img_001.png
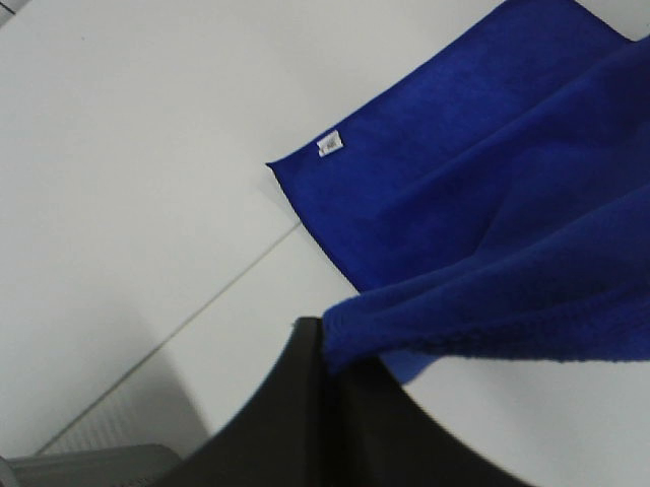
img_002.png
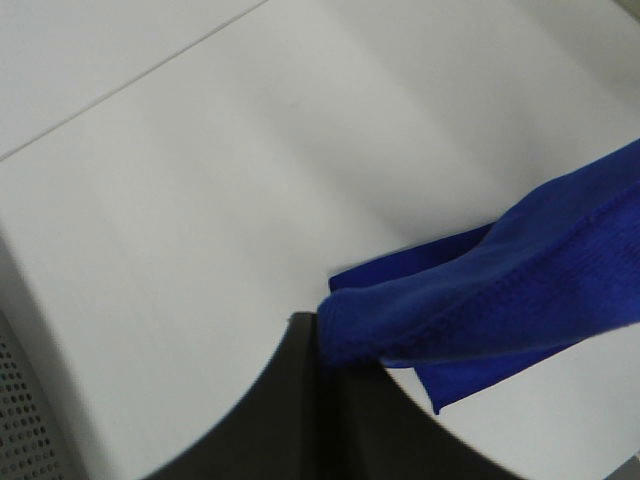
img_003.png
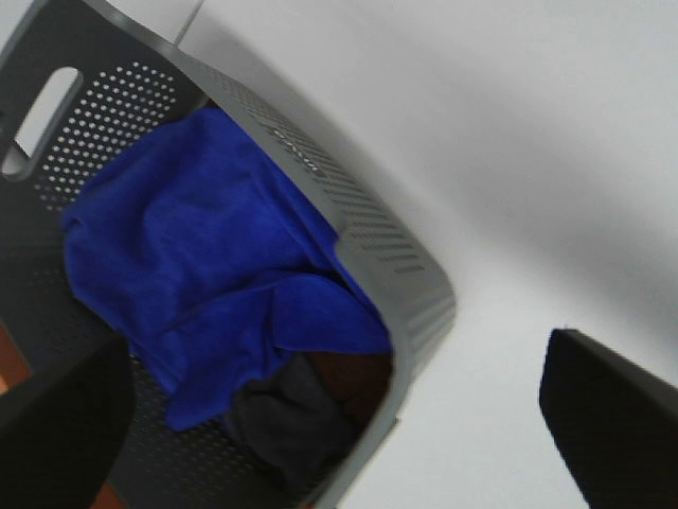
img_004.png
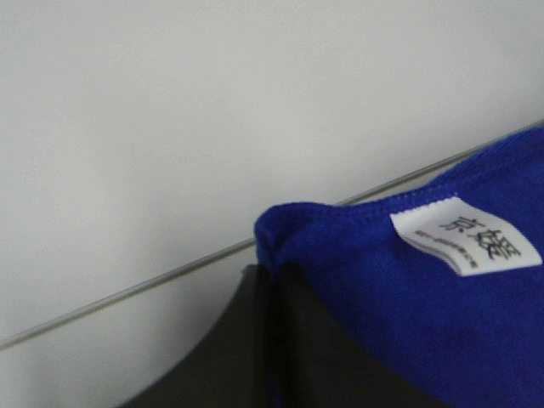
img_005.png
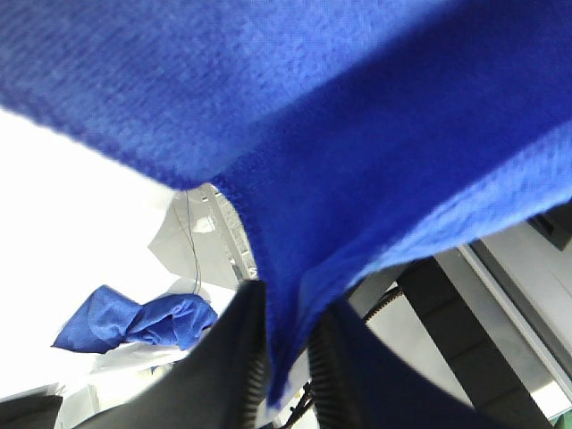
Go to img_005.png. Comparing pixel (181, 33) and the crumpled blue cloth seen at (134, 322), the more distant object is the crumpled blue cloth seen at (134, 322).
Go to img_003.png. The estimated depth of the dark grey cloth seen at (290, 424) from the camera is 430 millimetres.
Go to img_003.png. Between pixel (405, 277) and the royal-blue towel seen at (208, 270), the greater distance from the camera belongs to the royal-blue towel seen at (208, 270).
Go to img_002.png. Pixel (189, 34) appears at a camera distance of 553 millimetres.
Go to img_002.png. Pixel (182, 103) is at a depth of 531 millimetres.
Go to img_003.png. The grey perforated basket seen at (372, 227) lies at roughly 371 millimetres from the camera.
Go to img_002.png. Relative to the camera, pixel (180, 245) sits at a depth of 490 millimetres.
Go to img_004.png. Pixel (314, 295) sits 98 millimetres from the camera.
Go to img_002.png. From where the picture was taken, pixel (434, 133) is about 507 millimetres away.
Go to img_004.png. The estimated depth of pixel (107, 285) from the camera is 183 millimetres.
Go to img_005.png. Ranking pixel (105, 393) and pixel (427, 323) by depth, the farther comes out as pixel (105, 393).
